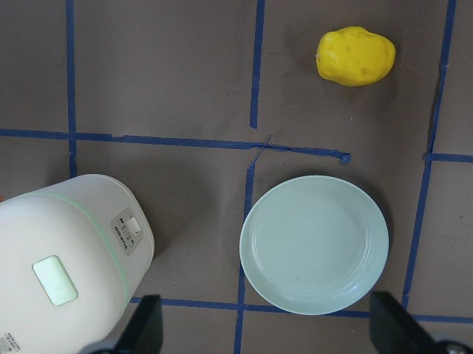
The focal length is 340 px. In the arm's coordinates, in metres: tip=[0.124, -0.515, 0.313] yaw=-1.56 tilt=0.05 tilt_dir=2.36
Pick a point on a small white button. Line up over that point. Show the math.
Small white button: at (135, 226)
Spot straight below the gripper: (255, 190)
Offset right in the image ~ -0.143 m
Offset up in the image ~ -0.029 m
Image right, in the arm's axes = (cos(yaw), sin(yaw)) = (cos(-1.56), sin(-1.56)) = (0.011, -1.000)
Image up, in the arm's axes = (-sin(yaw), cos(yaw)) = (1.000, 0.011)
Move = offset right * image right + offset up * image up = -0.143 * (0.011, -1.000) + (-0.029) * (1.000, 0.011) = (-0.031, 0.143) m
Target = tip + move = (0.124, -0.515) + (-0.031, 0.143) = (0.093, -0.372) m
Distance to move = sqrt((-0.031)**2 + 0.143**2) = 0.146 m
Lined up already (within 0.02 m)? 0.146 >= 0.02, so no
